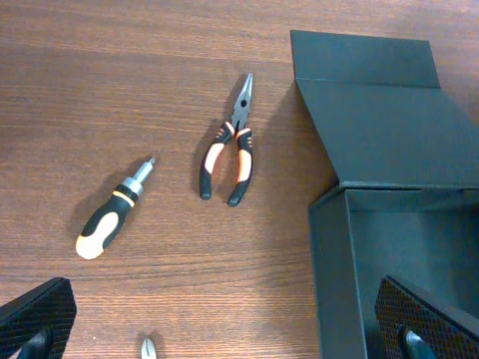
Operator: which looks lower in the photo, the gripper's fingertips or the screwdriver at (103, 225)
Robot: In the photo, the gripper's fingertips appear lower than the screwdriver at (103, 225).
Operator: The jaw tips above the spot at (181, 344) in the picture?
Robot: Yes.
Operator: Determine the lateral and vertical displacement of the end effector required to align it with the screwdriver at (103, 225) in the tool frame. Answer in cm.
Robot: The gripper should go 11.3 cm left and 9.6 cm down.
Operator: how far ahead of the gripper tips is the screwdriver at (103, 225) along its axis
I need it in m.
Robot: 0.177 m in the pointing direction.
